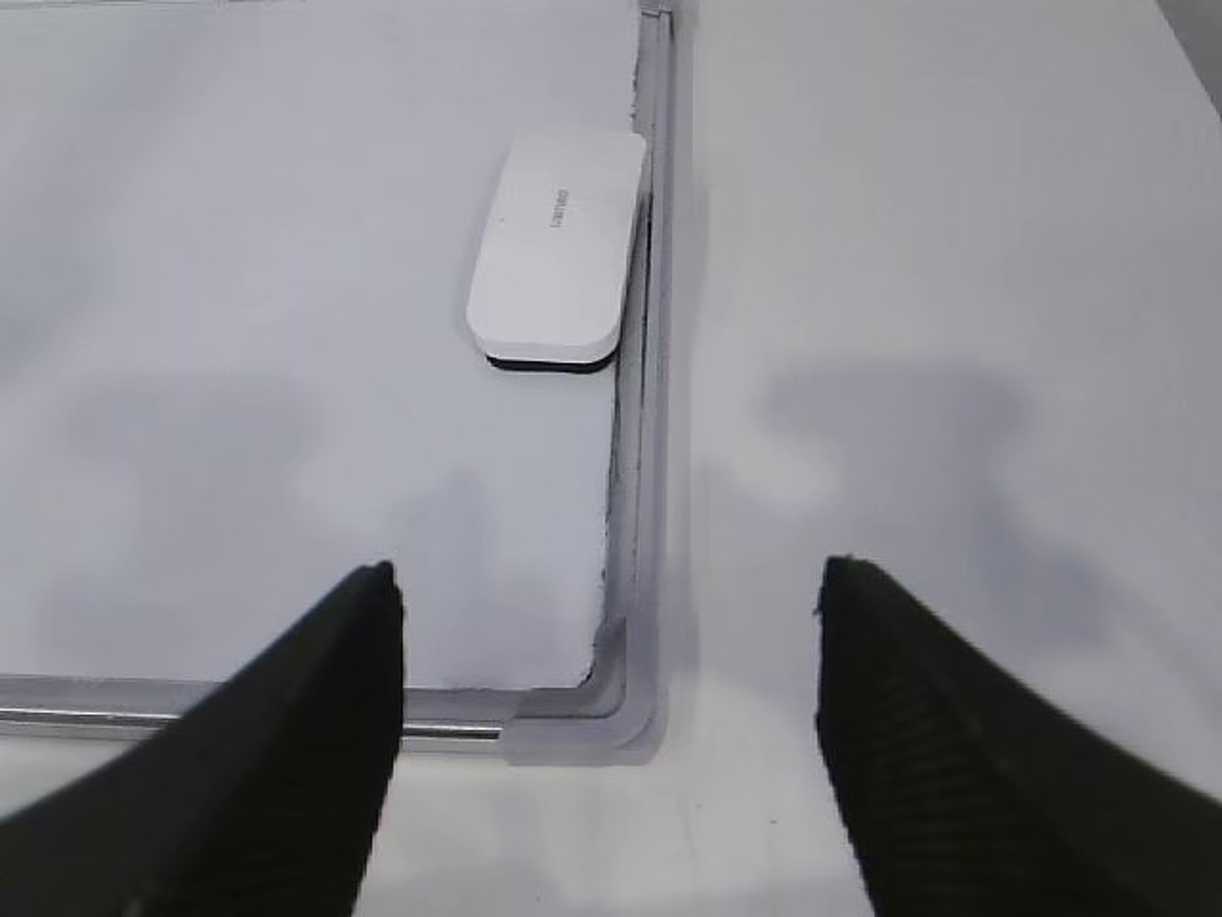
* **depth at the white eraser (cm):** 37.6
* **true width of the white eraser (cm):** 6.3
